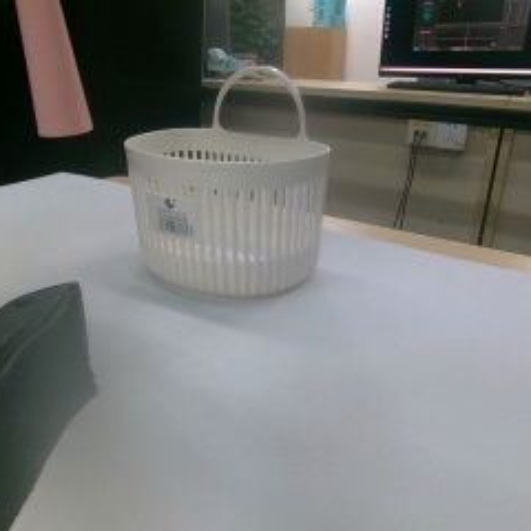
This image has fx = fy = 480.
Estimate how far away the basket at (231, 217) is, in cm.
34.8
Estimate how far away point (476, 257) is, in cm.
49.3
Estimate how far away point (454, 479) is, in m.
0.204
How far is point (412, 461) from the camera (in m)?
0.213
